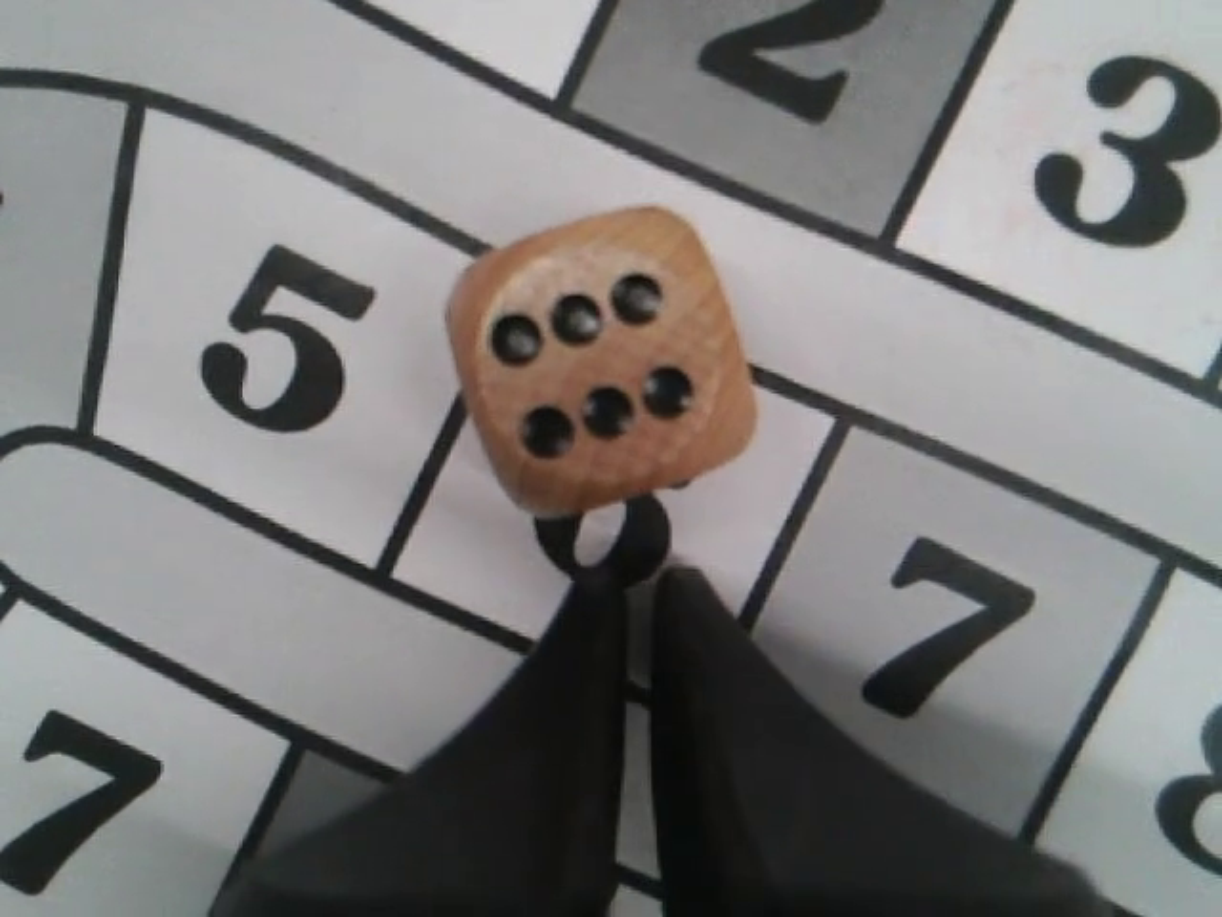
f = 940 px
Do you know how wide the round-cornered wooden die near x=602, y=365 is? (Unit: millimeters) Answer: 28
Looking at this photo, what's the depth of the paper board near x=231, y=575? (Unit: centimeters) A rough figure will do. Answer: 13
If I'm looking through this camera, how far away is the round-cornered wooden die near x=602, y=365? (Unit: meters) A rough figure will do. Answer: 0.10
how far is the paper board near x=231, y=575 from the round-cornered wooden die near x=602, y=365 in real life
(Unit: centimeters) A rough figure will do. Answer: 6
